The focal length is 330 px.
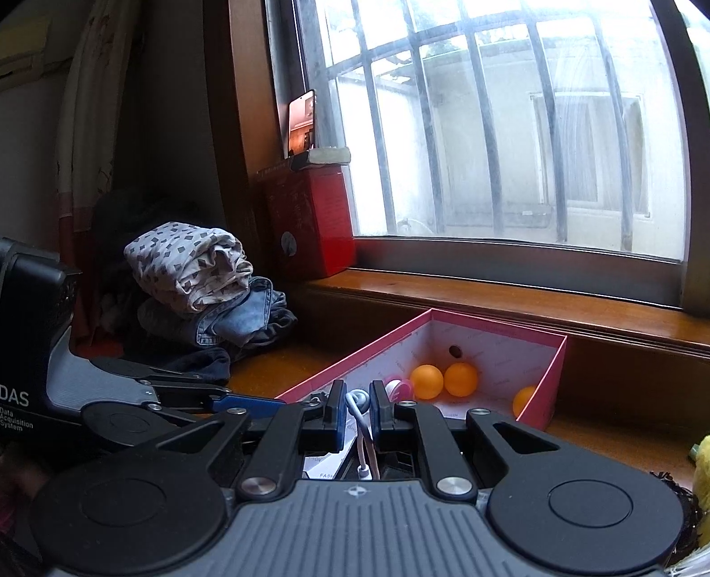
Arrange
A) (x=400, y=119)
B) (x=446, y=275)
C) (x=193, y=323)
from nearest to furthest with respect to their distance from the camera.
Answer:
(x=193, y=323) < (x=446, y=275) < (x=400, y=119)

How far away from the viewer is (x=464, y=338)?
14.28 inches

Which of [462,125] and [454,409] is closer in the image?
[454,409]

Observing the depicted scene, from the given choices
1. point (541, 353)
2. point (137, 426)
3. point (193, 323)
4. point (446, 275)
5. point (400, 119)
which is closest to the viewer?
point (137, 426)

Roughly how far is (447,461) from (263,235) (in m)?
0.612

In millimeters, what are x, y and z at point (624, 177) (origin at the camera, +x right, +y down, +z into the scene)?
(411, -179, 369)

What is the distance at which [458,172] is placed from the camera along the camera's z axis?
56.6cm

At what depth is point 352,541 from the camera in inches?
1.61

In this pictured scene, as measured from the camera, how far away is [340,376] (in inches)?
11.79

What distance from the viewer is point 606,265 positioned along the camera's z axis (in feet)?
1.146

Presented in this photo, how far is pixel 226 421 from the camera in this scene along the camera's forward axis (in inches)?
3.17

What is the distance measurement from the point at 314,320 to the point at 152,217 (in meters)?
0.461

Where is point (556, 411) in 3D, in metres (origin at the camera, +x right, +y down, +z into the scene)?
(0.219, 0.130, 0.297)

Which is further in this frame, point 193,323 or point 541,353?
point 193,323

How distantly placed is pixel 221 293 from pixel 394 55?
1.833 ft

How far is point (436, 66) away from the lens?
51.2 centimetres

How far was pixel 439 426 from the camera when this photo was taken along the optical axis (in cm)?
8.1

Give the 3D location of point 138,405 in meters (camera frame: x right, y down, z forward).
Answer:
(-0.108, 0.056, 0.134)

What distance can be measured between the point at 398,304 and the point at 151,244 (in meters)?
0.411

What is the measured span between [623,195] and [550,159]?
135 millimetres

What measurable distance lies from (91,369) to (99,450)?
3.02 inches

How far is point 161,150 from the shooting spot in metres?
0.801
